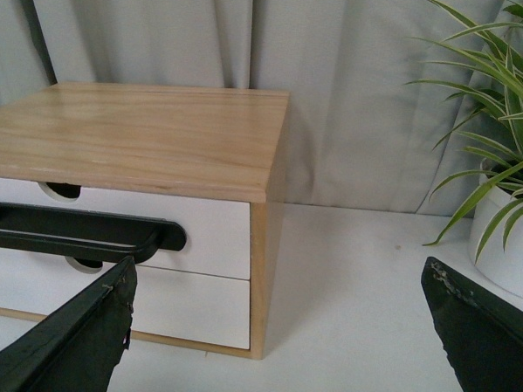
Query: Where does the long black bar handle at (69,230) sit, left or right, with respect to the gripper?
Result: left
Query: Which side of the fingers is the drawer at (199,221) on, and how far over, in cm? Digits only. Count right as positive.
Result: -4.4
Query: If I'm looking through this camera, how far away is the drawer at (199,221), in cm? Digits only.
Result: 27.5
Query: How far must you still advance to be level with the long black bar handle at (69,230), in cm? Digits only.
Result: 15.8
